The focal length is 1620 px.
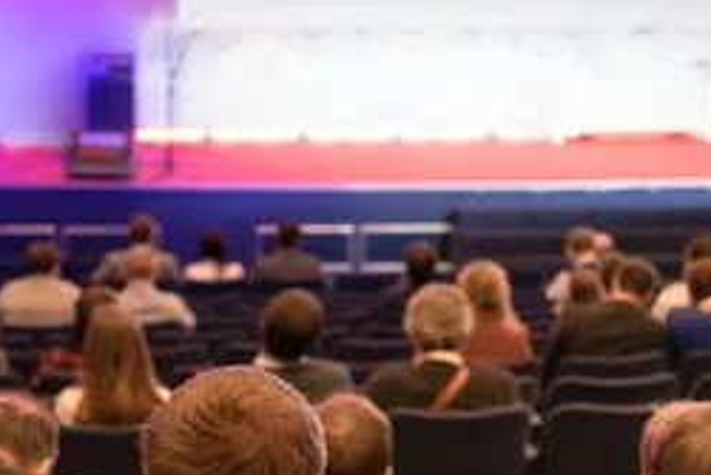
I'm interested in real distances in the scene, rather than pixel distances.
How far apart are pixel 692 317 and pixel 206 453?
530cm

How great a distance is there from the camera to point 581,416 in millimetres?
5152

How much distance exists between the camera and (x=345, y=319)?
8.64 m

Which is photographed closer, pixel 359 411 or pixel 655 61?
pixel 359 411

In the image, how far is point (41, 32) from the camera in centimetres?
1438

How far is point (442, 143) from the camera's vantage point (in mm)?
14701

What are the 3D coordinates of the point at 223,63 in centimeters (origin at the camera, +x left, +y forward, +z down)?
(118, 1454, -154)

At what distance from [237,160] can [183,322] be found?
18.7ft

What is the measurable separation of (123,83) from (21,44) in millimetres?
1449

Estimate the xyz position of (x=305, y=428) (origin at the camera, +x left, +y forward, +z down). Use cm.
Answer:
(6, 197, 23)

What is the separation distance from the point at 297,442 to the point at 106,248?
10.3 meters

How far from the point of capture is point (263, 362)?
5.69m

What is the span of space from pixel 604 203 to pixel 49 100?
5.21 meters

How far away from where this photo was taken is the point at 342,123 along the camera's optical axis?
14786mm

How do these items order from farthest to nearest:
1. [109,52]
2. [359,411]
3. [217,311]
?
1. [109,52]
2. [217,311]
3. [359,411]

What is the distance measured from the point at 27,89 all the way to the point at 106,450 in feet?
32.9

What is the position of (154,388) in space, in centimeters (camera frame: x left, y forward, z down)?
(64, 518, 48)

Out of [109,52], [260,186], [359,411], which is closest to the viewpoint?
[359,411]

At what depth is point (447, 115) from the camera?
14.9 m

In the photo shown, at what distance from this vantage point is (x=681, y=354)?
274 inches

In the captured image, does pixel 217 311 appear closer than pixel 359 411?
No

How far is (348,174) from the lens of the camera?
1267cm

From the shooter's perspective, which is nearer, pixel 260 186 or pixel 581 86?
pixel 260 186
